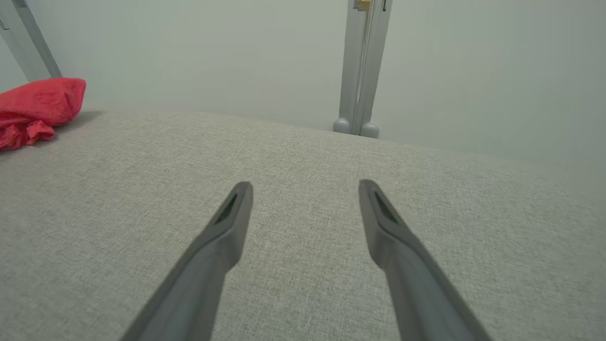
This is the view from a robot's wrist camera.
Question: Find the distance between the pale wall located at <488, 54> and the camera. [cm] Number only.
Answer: 47.0

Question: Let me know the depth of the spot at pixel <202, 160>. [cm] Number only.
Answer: 27.9

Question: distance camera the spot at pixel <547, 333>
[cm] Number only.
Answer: 15.1

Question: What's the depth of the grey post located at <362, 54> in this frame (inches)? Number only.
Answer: 21.3

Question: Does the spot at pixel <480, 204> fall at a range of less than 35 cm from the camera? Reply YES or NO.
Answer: YES.

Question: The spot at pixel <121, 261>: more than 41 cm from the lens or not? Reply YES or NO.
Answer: NO.

